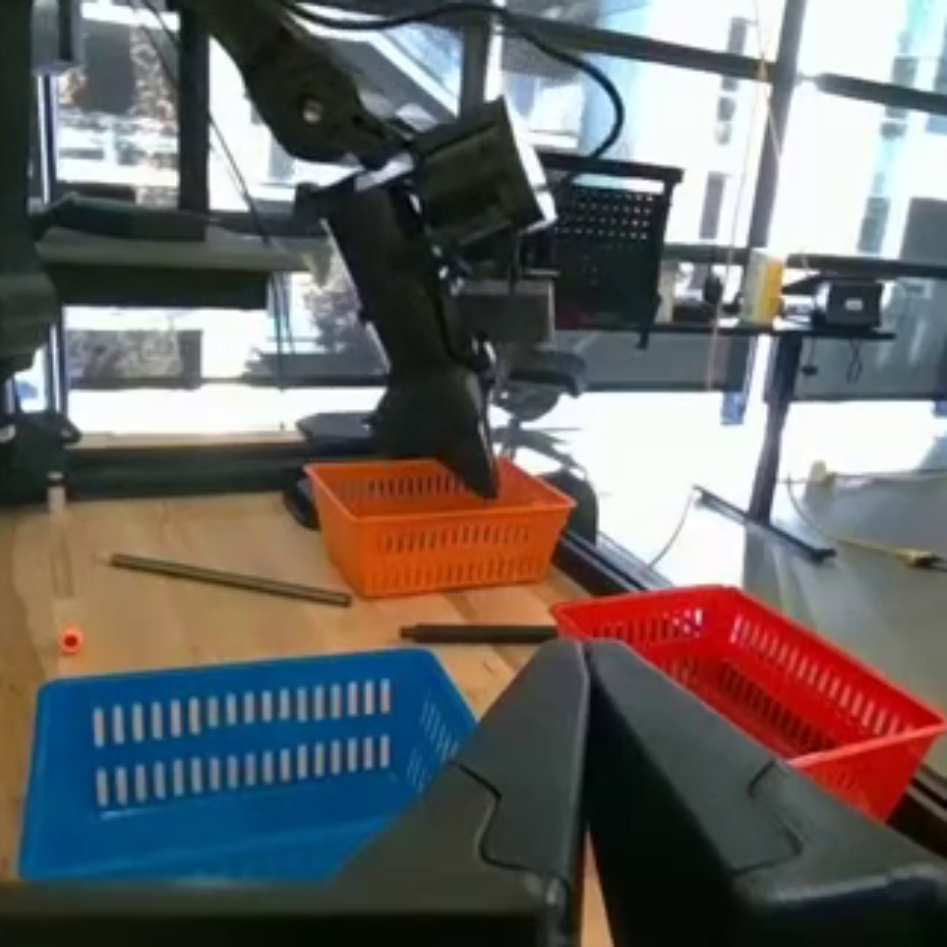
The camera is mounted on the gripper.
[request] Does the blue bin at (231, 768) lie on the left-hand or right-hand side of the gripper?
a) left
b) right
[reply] a
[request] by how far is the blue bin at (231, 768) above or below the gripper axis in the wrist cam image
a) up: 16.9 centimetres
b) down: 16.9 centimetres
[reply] b
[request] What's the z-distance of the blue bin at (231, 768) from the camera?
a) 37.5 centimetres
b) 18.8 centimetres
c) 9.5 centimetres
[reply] a
